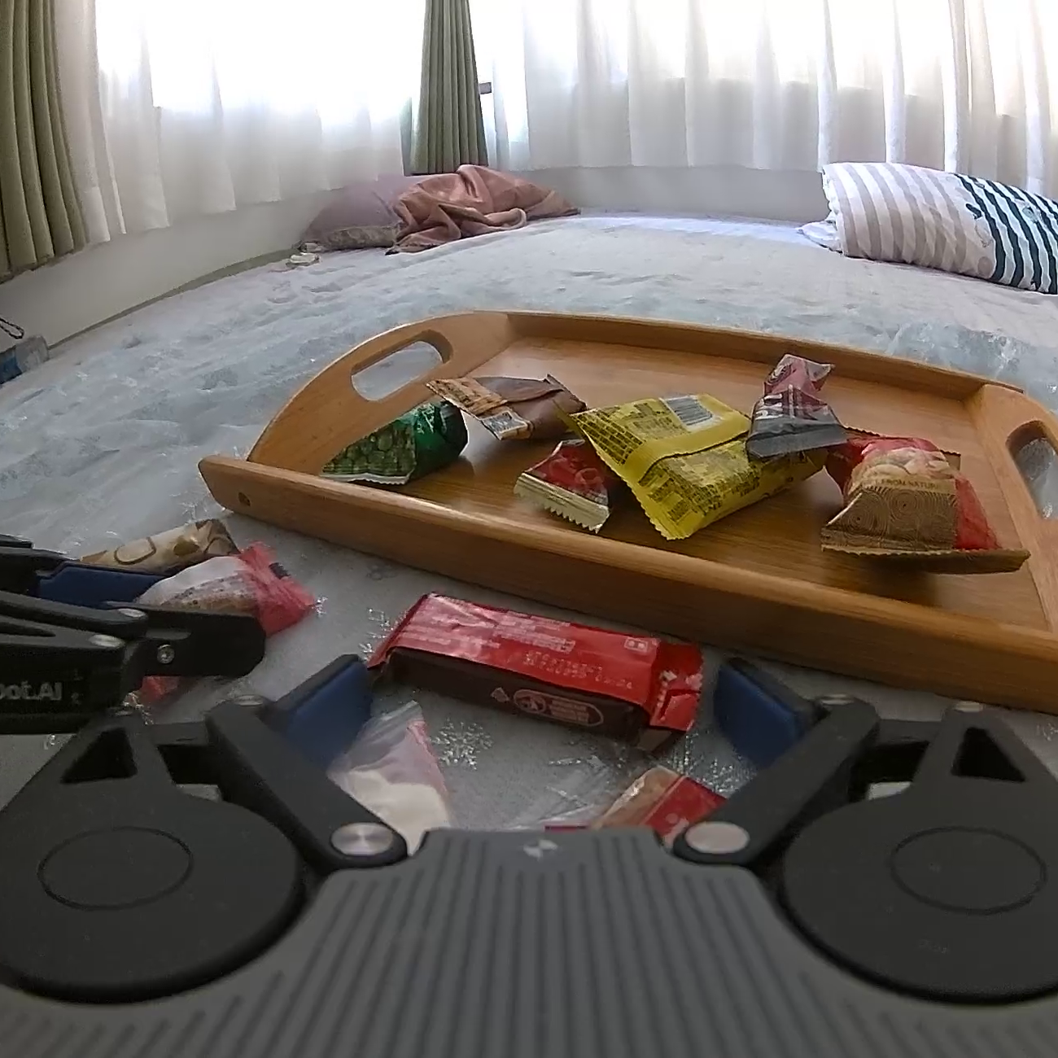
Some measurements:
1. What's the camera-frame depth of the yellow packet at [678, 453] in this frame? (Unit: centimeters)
Approximately 21 centimeters.
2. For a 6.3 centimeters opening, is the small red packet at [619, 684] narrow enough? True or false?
True.
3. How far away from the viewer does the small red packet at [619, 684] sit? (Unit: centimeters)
Approximately 14 centimeters.
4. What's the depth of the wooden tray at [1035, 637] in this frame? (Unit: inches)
Approximately 5 inches.
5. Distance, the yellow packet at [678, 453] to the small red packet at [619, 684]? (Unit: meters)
Approximately 0.10 meters.
